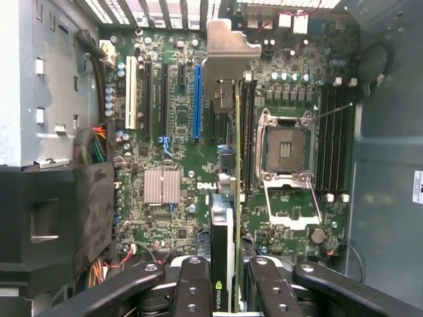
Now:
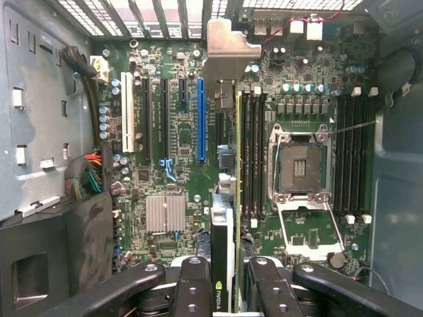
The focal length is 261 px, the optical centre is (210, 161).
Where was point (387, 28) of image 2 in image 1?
[363, 24]
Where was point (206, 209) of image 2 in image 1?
[199, 184]
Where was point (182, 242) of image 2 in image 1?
[176, 214]
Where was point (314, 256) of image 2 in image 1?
[295, 226]
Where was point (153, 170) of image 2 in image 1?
[152, 147]
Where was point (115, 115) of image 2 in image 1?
[120, 96]
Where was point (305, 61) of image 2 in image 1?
[292, 52]
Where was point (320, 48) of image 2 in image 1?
[306, 41]
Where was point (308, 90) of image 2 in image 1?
[295, 79]
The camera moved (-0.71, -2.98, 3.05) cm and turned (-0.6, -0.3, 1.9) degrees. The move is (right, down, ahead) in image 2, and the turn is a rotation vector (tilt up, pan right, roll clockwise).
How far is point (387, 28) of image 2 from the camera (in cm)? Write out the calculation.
Same point in image 1: (363, 24)
Lens distortion: small
With the camera's turn undone = (363, 24) rotated by (0.6, 0.3, -1.9) degrees = (361, 15)
Disparity in x = 361 − 387 = -26 px
Pixels from centre = 361 − 210 = 151 px
Depth = (focal length × move right − pixels from centre × move ahead) / disparity = (261 × (-0.71) − 151 × 3.05) / (-26) = (-185.31 − 460.55) / (-26) = -645.86 / (-26) = 24.8 cm
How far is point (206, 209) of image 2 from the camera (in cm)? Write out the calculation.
Same point in image 1: (199, 184)
Lens distortion: small
With the camera's turn undone = (199, 184) rotated by (0.6, 0.3, -1.9) degrees = (201, 182)
Disparity in y = 182 − 209 = -27 px
Pixels from centre = 182 − 161 = 21 px
Depth = (focal length × move down − pixels from centre × move ahead) / disparity = (261 × (-2.98) − 21 × 3.05) / (-27) = (-777.78 − 64.05) / (-27) = -841.83 / (-27) = 31.2 cm
